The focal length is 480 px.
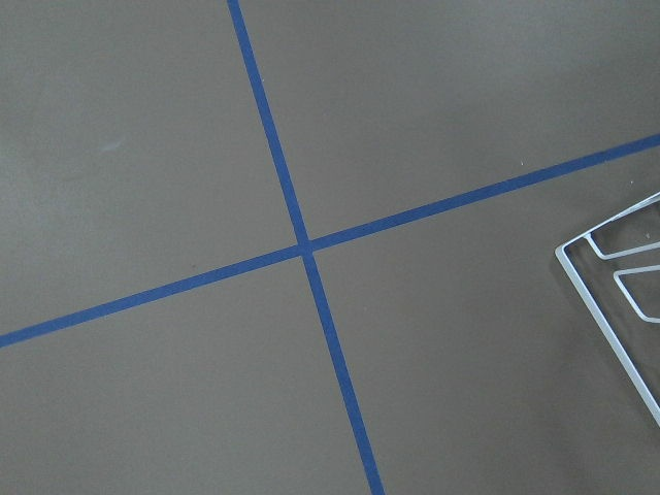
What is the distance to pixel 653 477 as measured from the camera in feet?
1.22

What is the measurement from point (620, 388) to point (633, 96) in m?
0.25

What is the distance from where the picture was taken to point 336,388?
39.5cm

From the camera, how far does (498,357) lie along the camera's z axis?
1.283ft

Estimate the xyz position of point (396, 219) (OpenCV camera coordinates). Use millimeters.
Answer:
(57, -26, 413)

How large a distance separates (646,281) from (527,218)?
0.11m

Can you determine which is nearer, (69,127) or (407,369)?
(407,369)

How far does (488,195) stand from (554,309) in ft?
0.36

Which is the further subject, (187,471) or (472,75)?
(472,75)

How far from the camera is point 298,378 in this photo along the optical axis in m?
0.40

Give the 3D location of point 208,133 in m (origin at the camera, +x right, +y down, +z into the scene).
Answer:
(-0.110, -0.105, 0.435)

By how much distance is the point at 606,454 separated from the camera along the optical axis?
0.38 m

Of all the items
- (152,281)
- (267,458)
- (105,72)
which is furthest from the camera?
(105,72)

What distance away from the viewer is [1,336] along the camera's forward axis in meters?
0.42

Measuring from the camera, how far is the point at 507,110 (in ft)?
1.39

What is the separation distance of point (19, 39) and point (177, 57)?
0.529 ft

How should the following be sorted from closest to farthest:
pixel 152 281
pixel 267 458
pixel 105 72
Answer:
pixel 267 458, pixel 152 281, pixel 105 72

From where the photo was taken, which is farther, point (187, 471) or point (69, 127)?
point (69, 127)

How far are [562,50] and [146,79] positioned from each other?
380 millimetres

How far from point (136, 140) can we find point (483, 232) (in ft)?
1.05

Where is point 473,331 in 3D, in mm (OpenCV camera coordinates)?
(119, 68, 395)

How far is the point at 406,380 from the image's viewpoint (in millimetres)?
393

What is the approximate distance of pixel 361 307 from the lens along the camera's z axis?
1.324 ft
